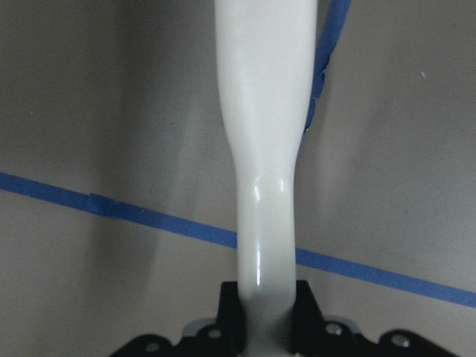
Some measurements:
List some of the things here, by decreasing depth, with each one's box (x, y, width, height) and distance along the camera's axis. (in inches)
- blue tape: [0, 173, 476, 135], 7.7 in
- blue tape: [305, 0, 45, 131], 7.0 in

